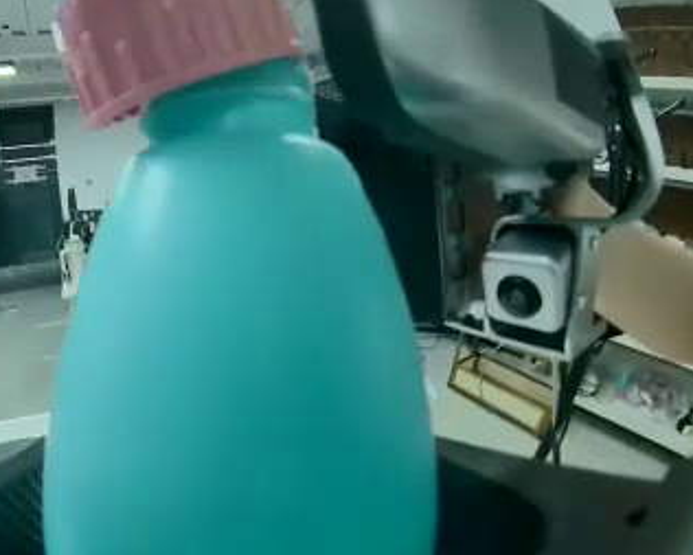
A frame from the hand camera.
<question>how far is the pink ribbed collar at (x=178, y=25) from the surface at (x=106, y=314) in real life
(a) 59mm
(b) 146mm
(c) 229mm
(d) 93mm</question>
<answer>a</answer>
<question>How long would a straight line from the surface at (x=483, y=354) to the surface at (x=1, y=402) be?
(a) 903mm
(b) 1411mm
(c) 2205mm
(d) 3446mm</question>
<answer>d</answer>
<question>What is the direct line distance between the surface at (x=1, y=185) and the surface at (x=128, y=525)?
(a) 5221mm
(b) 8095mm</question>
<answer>a</answer>
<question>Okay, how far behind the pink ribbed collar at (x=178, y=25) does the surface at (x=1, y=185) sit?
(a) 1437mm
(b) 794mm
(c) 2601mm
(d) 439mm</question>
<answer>c</answer>
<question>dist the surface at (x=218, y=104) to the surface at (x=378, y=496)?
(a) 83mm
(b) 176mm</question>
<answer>a</answer>
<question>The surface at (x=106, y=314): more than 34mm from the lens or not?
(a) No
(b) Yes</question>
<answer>b</answer>
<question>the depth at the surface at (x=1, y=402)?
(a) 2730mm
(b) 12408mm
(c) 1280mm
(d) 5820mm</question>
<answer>c</answer>
